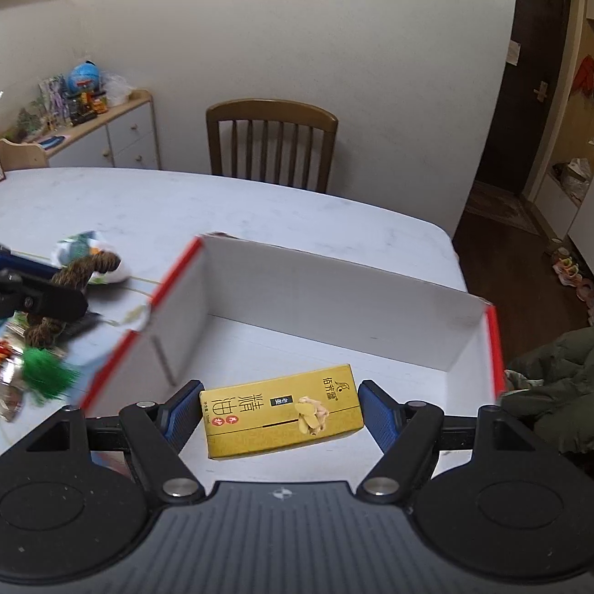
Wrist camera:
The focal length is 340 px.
(1) Sweeping sideways from the photo's centre, which direction gets you to the edge without ever passing the scrunchie, left or right?
(a) left
(b) right
Solution: b
(2) For the quickest grab of the scrunchie, should the gripper parked at the right or left edge of the picture be used?
(a) left
(b) right
Solution: a
